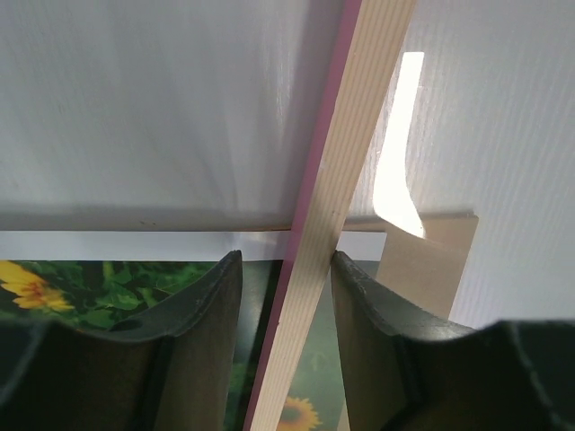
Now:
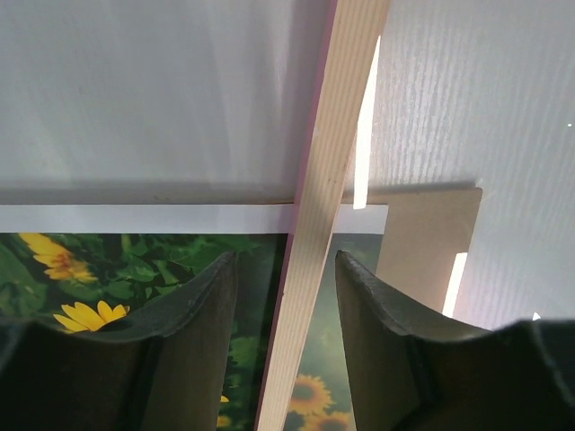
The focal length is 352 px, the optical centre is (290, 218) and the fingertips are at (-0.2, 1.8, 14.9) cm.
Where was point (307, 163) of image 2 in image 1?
[312, 193]
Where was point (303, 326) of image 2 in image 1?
[295, 350]
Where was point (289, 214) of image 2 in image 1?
[286, 240]
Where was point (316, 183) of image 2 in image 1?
[320, 212]
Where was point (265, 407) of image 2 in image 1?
[254, 429]
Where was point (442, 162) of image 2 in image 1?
[441, 192]
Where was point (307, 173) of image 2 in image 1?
[312, 201]
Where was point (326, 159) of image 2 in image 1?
[331, 191]
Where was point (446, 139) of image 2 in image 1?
[446, 169]
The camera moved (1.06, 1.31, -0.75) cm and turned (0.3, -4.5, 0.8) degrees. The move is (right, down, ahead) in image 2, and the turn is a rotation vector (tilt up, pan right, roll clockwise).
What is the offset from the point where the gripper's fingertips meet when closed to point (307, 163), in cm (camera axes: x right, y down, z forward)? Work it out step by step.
Same point in image 1: (312, 193)
Lens distortion: small
Corrected for the turn = (312, 193) rotated by (-0.3, 4.5, -0.8) degrees = (340, 194)
Parallax in x = 340 - 307 = 33 px
Pixels from centre = 340 - 290 = 50 px
Depth = (focal length × move right - pixels from centre × move ahead) / parallax = (352 × 1.06 - 50 × (-0.75)) / 33 = (373.12 - (-37.5)) / 33 = 410.62 / 33 = 12.4 cm
Right of the camera = (x - centre x) × depth / focal length = (307 - 290) × 12.4 / 352 = 0.6 cm
Down from the camera = (y - centre y) × depth / focal length = (163 - 218) × 12.4 / 352 = -1.9 cm
From the fingertips = (right, down, depth) - fingertips = (0.6, -1.9, 12.4) - (-0.2, 1.8, 14.9) = (0.8, -3.7, -2.5) cm
Would the fingertips close on that exact spot? no
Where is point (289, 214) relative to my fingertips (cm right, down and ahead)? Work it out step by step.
Same point in image 1: (286, 240)
Lens distortion: small
Corrected for the turn = (286, 240) rotated by (-0.3, 4.5, -0.8) degrees = (314, 242)
Parallax in y = 242 - 214 = 28 px
Pixels from centre = 242 - 218 = 24 px
Depth = (focal length × move down - pixels from centre × move ahead) / parallax = (352 × 1.31 - 24 × (-0.75)) / 28 = (461.12 - (-18)) / 28 = 479.12 / 28 = 17.1 cm
Right of the camera = (x - centre x) × depth / focal length = (289 - 290) × 17.1 / 352 = 0.0 cm
Down from the camera = (y - centre y) × depth / focal length = (214 - 218) × 17.1 / 352 = -0.2 cm
From the fingertips = (right, down, depth) - fingertips = (0.0, -0.2, 17.1) - (-0.2, 1.8, 14.9) = (0.2, -2.0, 2.2) cm
Would the fingertips close on that exact spot? no
